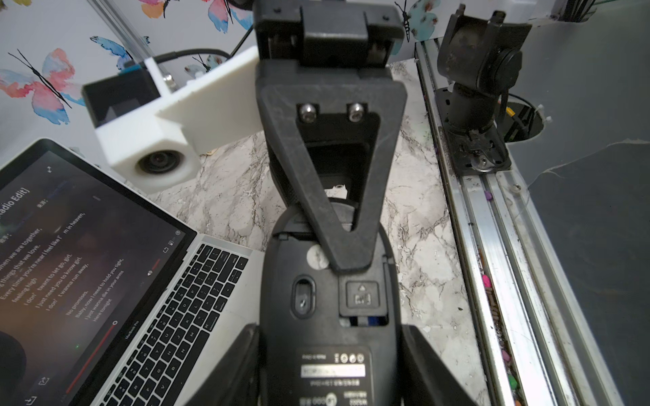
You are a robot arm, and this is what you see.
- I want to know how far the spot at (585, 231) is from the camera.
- Approx. 259 millimeters.
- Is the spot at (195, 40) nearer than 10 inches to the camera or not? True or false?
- False.
